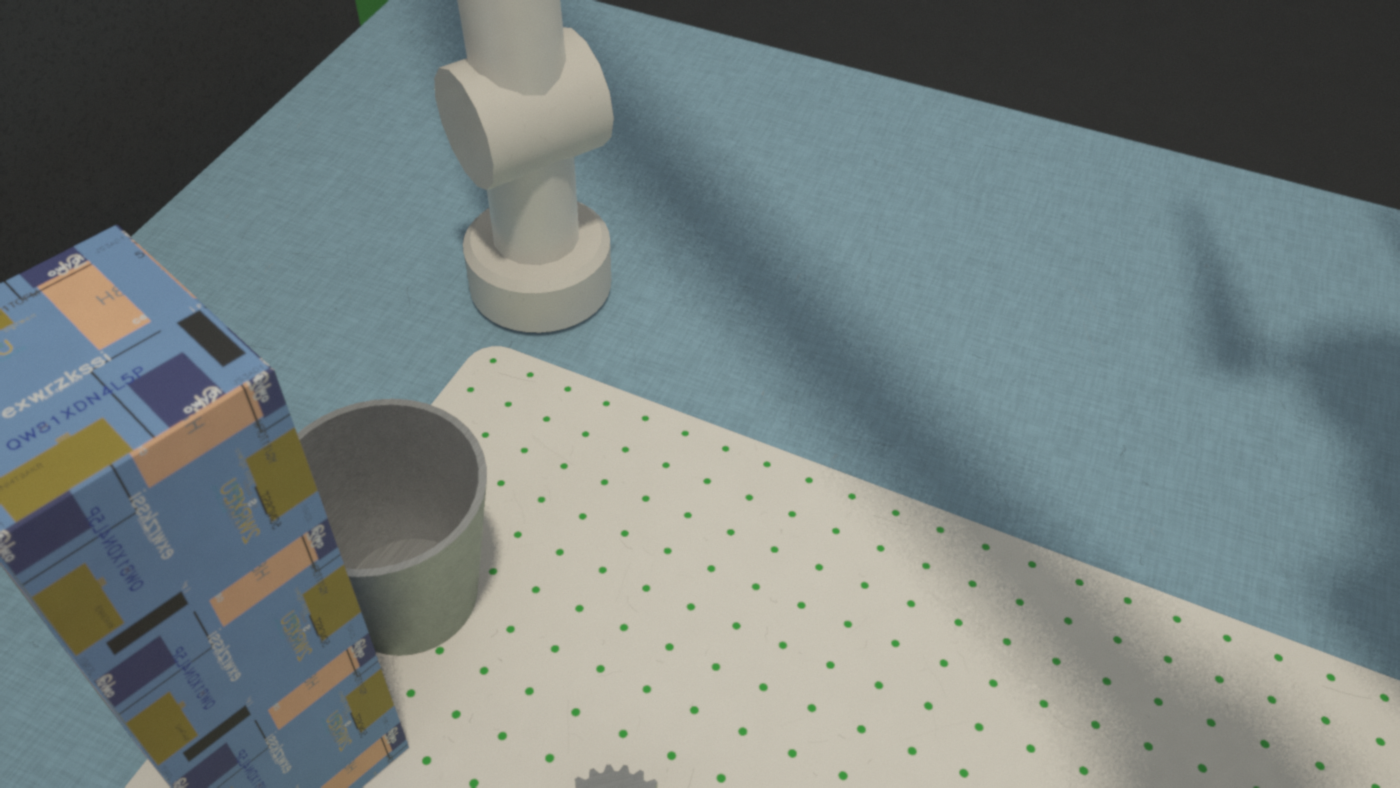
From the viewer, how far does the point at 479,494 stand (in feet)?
1.431

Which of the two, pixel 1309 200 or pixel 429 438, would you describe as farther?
pixel 1309 200

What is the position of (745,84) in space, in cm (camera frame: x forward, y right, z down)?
(74.1, 2.8, -19.0)

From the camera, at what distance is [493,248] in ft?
1.928

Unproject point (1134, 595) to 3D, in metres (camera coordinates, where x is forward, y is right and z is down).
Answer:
(0.508, 0.183, 0.085)

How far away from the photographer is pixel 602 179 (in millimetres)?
678

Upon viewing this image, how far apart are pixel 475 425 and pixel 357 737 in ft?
0.567

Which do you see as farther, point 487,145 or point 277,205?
point 277,205

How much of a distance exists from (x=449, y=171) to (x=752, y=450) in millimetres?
257

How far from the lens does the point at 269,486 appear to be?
0.314 meters

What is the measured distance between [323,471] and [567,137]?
177 millimetres

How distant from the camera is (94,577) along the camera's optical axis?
0.285 m

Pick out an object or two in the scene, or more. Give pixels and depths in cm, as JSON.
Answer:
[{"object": "cup", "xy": [400, 512], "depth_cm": 50.0}]

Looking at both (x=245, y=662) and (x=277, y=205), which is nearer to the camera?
(x=245, y=662)

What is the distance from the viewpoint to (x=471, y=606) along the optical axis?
1.598 feet

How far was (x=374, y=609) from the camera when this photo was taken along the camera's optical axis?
43.8cm

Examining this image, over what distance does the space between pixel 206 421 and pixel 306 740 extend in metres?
0.156

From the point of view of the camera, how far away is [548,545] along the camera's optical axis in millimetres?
515
